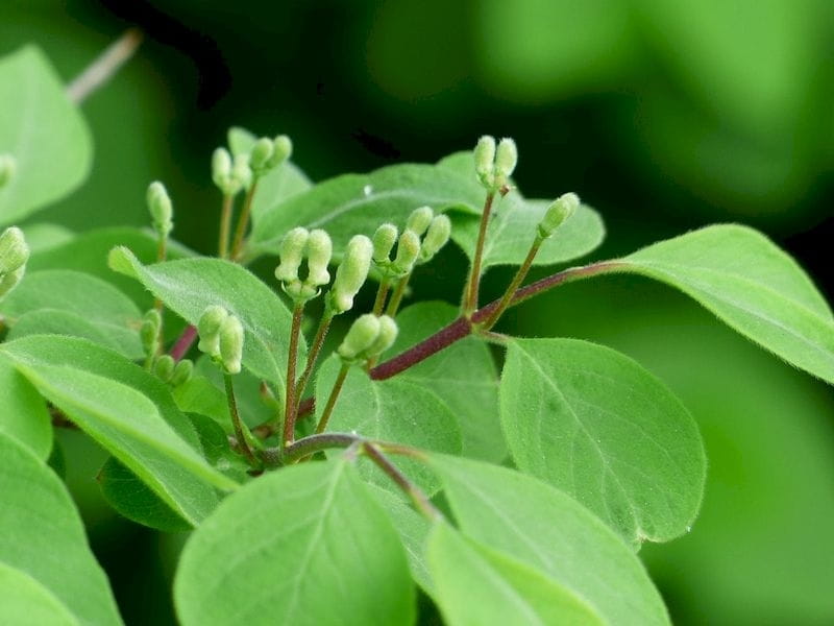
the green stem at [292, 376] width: 0.1 cm
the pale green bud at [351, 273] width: 0.4 cm
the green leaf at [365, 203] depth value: 29.9 cm
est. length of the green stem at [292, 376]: 1.9 cm
